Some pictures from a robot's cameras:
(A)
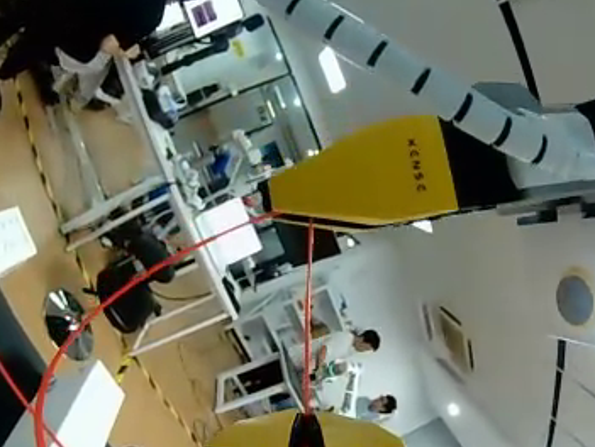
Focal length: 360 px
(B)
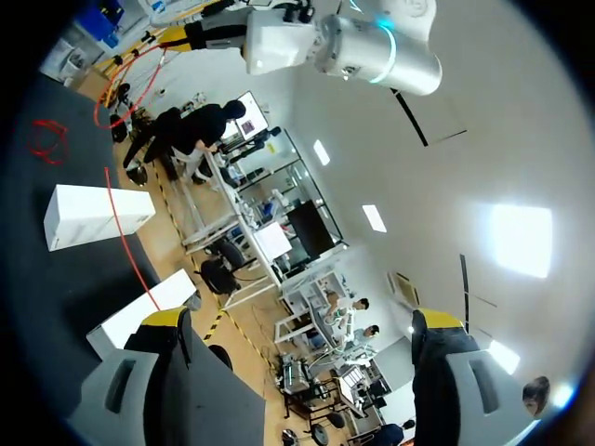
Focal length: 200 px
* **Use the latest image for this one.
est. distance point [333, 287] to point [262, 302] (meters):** 2.08
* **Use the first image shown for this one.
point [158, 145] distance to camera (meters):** 1.72
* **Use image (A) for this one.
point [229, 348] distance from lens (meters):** 4.35
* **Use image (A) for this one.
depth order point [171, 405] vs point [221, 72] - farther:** point [221, 72]
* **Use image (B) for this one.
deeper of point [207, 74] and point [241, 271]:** point [241, 271]
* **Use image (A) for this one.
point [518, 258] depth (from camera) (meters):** 2.21
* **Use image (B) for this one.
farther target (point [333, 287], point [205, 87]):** point [333, 287]
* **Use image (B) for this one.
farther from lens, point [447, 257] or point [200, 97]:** point [447, 257]
